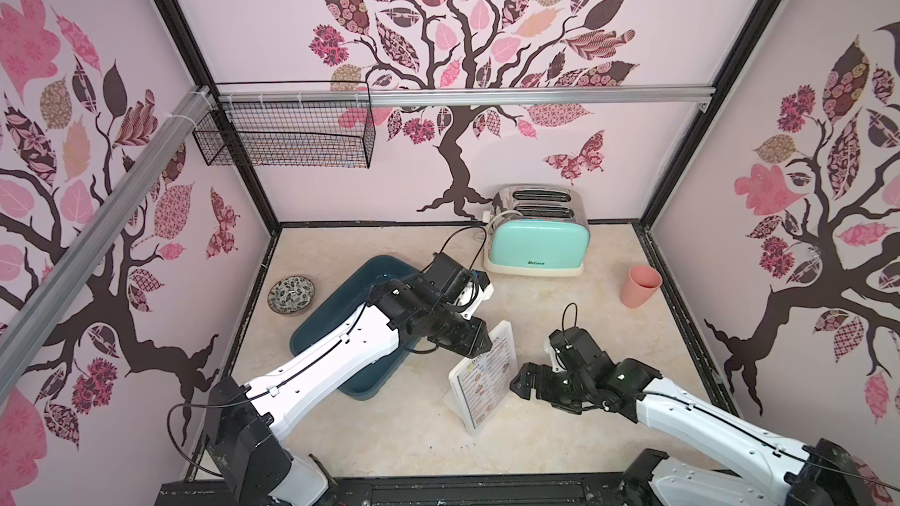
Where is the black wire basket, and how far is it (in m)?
(257, 124), 0.964 m
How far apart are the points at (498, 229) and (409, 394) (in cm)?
45.4
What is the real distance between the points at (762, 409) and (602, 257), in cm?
49.9
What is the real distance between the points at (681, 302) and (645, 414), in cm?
67.9
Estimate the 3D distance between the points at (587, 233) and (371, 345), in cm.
70.1
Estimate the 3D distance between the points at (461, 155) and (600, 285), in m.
0.534
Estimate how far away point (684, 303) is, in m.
1.103
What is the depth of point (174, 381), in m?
0.832
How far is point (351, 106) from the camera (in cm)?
93.6
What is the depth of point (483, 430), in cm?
84.0
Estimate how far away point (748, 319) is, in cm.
85.5
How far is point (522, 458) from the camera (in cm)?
81.0
